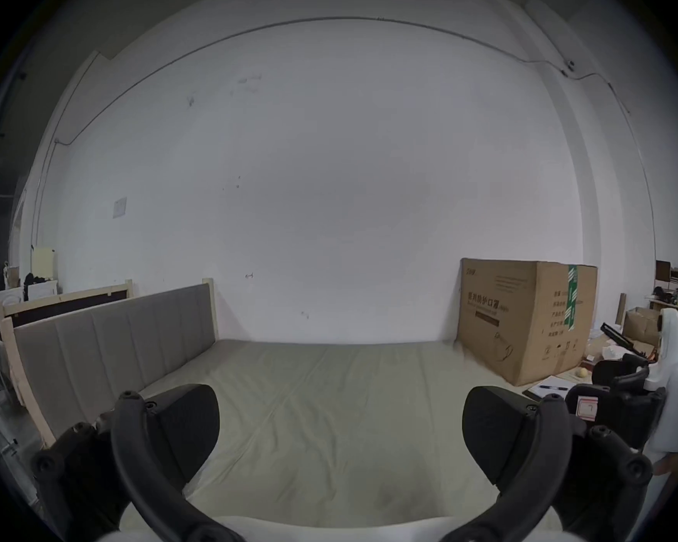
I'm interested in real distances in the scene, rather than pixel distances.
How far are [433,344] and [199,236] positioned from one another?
1573 millimetres

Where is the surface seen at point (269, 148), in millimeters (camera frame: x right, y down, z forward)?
(-430, -755, 1179)

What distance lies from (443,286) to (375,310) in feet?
1.41

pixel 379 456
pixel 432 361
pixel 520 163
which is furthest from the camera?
pixel 520 163

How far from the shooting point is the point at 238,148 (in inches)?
46.54

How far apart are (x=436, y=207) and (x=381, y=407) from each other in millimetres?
1078

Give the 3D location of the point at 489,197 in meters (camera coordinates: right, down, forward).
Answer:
(0.954, -0.480, 1.141)

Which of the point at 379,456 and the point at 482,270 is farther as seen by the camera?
the point at 482,270

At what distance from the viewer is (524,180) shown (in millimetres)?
1111

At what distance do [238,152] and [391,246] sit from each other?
1128 millimetres

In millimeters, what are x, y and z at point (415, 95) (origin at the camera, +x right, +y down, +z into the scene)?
(509, -1192, 1115)

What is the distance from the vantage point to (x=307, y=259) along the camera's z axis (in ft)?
3.97

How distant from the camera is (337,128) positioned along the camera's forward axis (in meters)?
1.16

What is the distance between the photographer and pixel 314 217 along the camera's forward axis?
1196 mm

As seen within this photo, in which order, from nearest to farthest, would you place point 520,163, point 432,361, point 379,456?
point 379,456 < point 432,361 < point 520,163

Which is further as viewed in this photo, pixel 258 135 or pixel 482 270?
pixel 258 135

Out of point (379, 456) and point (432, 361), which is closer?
point (379, 456)

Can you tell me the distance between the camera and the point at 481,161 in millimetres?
1127

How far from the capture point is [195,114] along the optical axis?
117.0 cm

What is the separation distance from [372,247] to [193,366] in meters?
1.11

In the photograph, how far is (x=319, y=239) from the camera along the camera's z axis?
3.946 feet

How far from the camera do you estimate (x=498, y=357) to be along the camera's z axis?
0.75 m

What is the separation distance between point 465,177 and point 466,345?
1015mm
